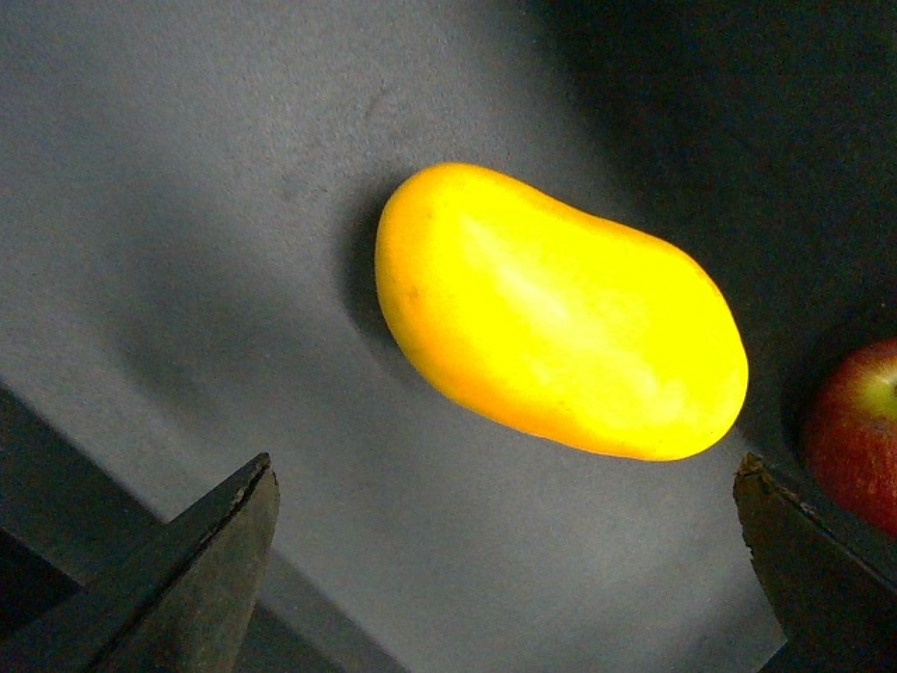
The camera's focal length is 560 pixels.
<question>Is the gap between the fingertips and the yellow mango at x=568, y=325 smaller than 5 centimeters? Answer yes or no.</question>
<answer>yes</answer>
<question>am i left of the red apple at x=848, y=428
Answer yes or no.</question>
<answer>yes</answer>
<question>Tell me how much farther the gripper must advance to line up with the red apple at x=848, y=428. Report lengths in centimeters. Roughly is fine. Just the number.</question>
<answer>7</answer>
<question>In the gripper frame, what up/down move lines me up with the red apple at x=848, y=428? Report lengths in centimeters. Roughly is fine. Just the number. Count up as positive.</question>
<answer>-5</answer>
